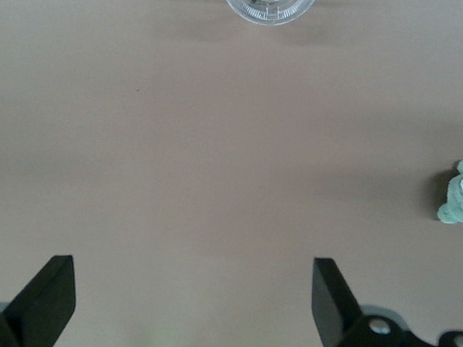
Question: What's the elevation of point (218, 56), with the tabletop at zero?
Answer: Roughly 0.0 cm

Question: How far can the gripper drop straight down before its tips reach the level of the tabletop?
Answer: Roughly 40.7 cm

